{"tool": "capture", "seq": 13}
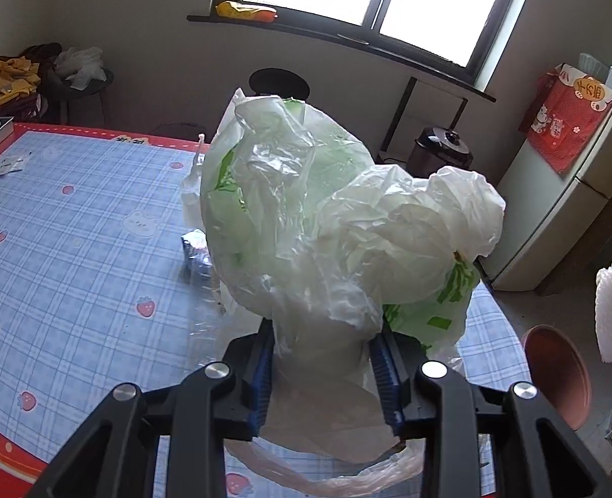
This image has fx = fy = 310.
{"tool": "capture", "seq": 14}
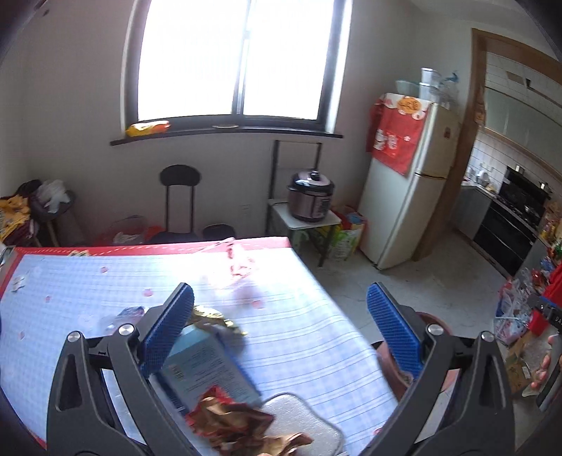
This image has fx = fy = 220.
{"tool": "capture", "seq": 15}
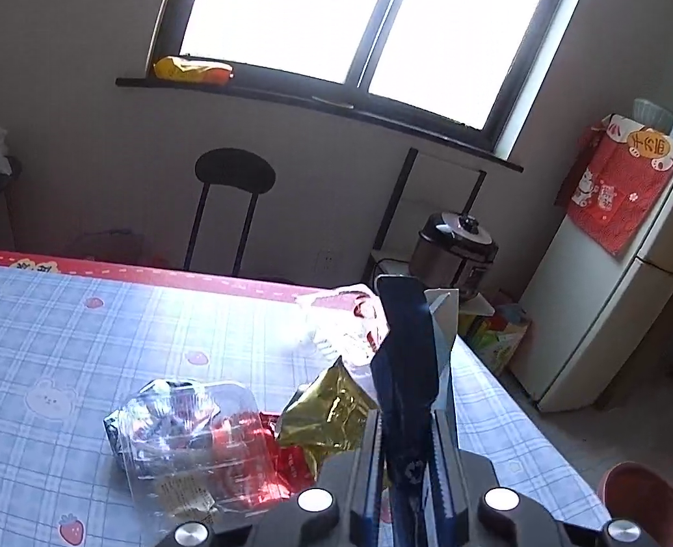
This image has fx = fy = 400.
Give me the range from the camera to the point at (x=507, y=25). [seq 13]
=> 106.8 cm.
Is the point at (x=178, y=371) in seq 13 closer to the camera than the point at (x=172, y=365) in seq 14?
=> No.
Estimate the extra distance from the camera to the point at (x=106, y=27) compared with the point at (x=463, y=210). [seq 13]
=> 76.9 cm.
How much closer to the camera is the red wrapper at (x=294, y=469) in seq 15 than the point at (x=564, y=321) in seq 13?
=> 132.1 cm.
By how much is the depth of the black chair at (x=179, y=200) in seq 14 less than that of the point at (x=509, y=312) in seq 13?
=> 26.7 cm.
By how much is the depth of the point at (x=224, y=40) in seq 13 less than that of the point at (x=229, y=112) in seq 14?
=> 22.3 cm.
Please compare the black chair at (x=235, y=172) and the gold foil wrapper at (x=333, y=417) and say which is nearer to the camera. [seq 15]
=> The gold foil wrapper.
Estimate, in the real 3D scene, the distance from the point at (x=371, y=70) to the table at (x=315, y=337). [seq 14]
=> 180.5 cm.
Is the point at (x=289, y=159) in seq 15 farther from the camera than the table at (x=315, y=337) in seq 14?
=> Yes.
